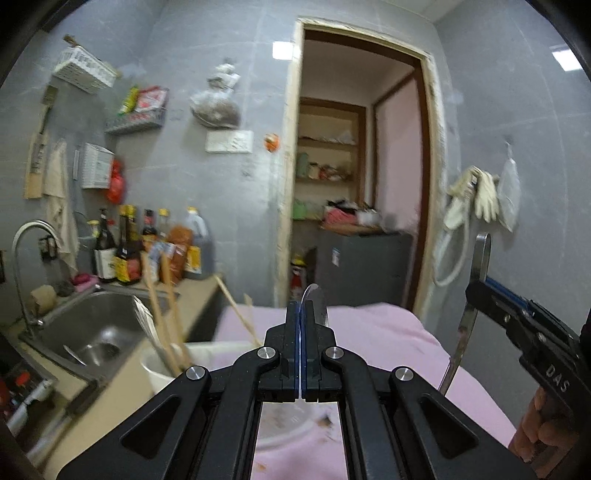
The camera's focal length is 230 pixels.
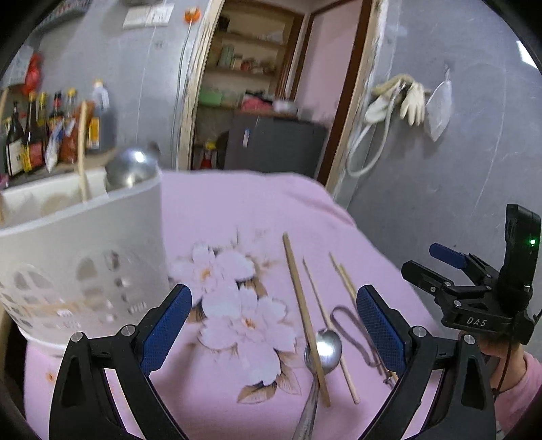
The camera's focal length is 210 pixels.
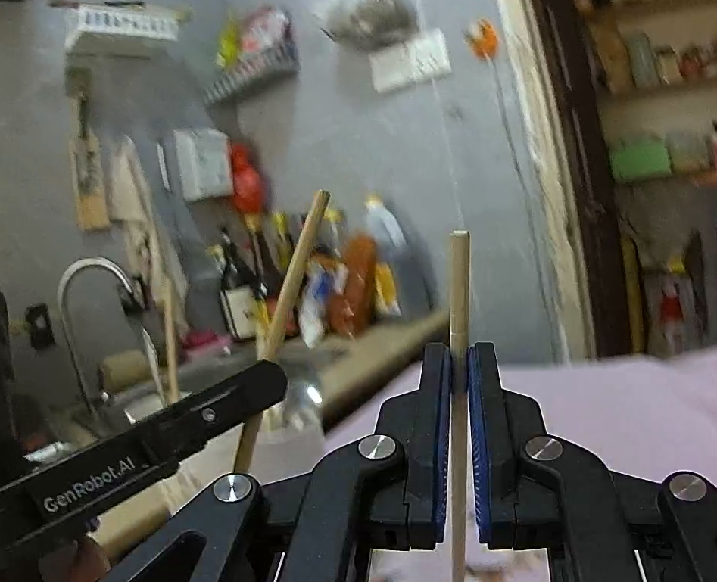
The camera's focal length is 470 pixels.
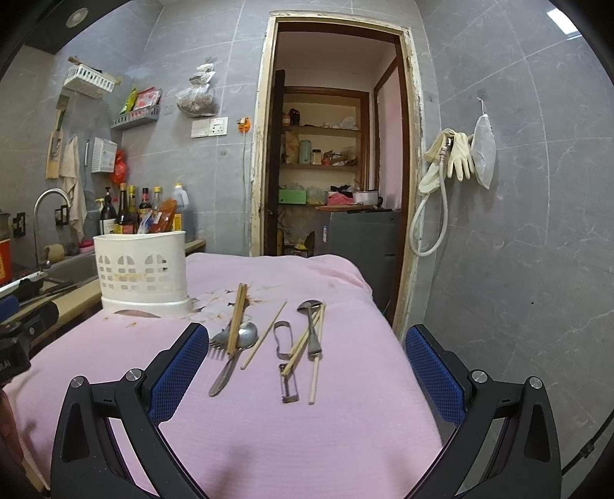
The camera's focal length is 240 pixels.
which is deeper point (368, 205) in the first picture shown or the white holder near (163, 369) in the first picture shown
point (368, 205) in the first picture shown

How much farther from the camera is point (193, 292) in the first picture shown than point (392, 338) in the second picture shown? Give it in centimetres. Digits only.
57.9

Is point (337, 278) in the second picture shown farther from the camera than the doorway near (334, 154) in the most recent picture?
nope

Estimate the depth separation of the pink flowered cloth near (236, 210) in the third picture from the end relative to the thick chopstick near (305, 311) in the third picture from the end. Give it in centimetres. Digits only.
13.4

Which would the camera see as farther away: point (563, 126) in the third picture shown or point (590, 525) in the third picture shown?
point (563, 126) in the third picture shown

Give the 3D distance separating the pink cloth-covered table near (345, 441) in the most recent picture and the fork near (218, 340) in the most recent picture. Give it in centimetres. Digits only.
20.2

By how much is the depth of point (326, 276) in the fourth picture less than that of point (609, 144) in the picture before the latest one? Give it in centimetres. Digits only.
121.5

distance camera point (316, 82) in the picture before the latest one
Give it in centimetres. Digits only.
98.8

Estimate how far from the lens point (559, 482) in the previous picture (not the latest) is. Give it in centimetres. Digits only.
7.2

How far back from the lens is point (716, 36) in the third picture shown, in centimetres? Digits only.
132.0

